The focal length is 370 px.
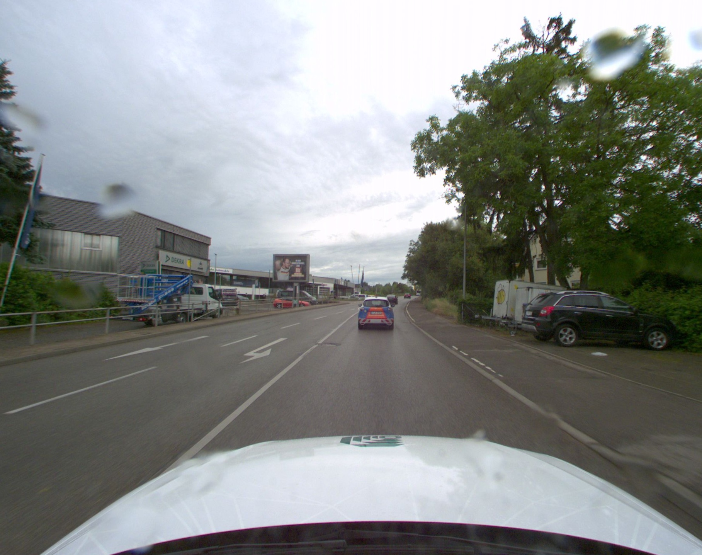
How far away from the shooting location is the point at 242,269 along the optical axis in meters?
71.1

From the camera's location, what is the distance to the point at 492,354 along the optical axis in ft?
30.7

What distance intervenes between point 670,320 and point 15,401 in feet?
50.4

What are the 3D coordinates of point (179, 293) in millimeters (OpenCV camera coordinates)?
(-9240, 884, 20602)

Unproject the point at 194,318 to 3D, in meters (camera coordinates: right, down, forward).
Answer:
(-7.55, 1.98, 18.41)

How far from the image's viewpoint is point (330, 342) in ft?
40.4

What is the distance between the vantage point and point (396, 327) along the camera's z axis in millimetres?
17895

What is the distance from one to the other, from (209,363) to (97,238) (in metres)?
20.7

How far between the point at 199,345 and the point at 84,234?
1795 centimetres

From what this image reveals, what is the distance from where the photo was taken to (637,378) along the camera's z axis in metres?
6.49

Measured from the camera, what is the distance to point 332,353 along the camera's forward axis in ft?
32.5

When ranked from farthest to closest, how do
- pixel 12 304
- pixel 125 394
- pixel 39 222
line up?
pixel 39 222
pixel 12 304
pixel 125 394

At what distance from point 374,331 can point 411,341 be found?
385 cm

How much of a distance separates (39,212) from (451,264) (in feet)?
107

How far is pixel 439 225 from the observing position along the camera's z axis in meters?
43.1

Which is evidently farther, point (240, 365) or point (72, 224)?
point (72, 224)

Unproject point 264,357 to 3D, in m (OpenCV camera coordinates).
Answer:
(-2.09, 1.95, 9.20)

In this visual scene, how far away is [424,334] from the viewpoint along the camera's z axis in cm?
1489

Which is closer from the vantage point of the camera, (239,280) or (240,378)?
(240,378)

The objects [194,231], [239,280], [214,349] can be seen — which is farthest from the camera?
[239,280]

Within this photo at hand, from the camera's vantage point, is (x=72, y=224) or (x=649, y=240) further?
(x=72, y=224)

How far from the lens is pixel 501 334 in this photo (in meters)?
13.9

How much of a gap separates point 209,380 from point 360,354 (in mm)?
3883
